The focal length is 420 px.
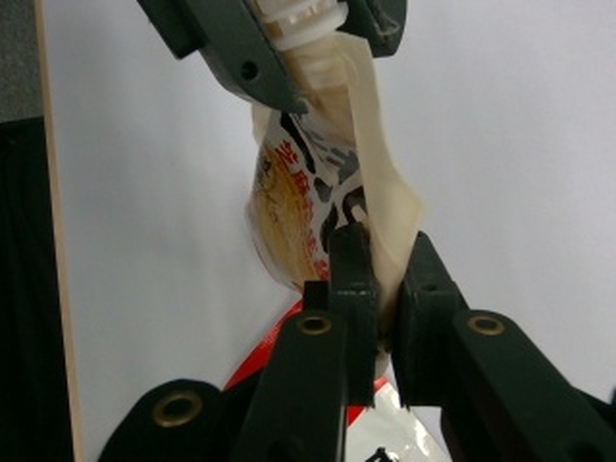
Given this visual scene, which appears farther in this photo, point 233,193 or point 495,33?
point 495,33

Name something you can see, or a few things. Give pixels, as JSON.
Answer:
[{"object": "pouch", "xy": [303, 214]}]

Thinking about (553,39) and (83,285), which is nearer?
(83,285)

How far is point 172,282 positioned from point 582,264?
257 mm

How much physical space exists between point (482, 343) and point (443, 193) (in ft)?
0.713

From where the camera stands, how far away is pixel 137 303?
0.768ft

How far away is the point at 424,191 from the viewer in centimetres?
26.4

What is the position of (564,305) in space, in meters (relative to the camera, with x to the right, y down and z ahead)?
(0.165, 0.047, 0.255)

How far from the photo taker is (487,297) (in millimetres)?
252

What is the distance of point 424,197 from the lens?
26.3cm

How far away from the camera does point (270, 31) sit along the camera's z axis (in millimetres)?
75

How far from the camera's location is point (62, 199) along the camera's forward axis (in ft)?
0.797

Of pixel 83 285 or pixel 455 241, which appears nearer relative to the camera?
pixel 83 285

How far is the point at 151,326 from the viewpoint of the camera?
0.232 metres

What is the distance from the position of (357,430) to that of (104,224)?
178mm

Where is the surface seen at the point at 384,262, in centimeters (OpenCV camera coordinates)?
(1.5, 0.6, 8.1)

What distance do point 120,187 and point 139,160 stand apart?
0.063 feet

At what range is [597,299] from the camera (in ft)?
0.847
